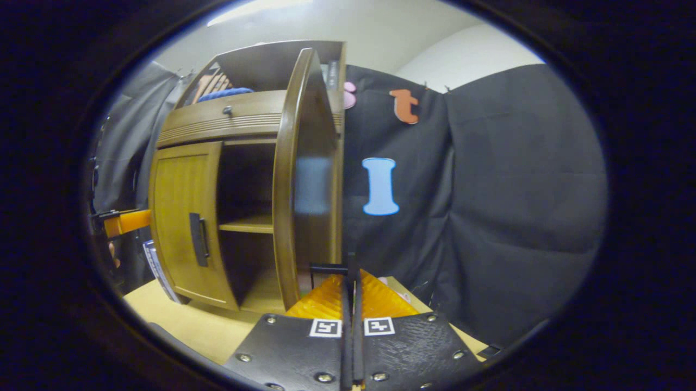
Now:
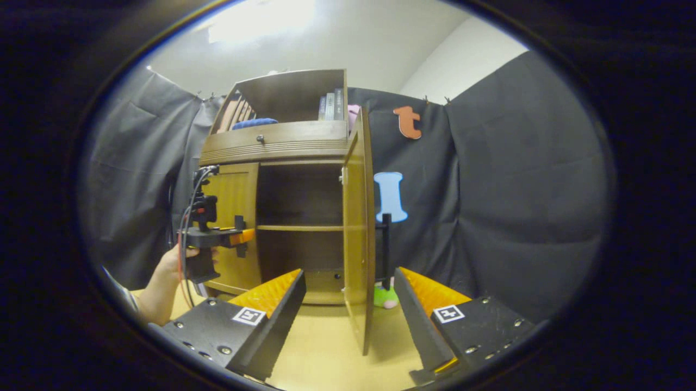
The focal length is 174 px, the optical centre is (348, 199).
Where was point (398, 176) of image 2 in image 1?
[390, 163]
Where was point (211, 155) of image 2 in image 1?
[170, 134]
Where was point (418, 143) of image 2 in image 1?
[414, 129]
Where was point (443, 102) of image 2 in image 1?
[443, 90]
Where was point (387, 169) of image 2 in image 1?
[379, 154]
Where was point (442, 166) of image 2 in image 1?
[438, 157]
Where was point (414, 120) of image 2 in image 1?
[411, 105]
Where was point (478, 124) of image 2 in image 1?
[480, 117]
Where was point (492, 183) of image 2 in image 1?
[491, 181]
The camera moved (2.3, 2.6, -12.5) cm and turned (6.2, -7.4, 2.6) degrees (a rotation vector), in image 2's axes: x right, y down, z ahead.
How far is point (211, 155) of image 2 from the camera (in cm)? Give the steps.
In image 1: (170, 134)
Lens distortion: too large to triangulate
Estimated depth ~ 46.3 cm
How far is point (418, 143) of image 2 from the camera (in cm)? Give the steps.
In image 1: (414, 129)
Lens distortion: too large to triangulate
Estimated depth ~ 97.2 cm
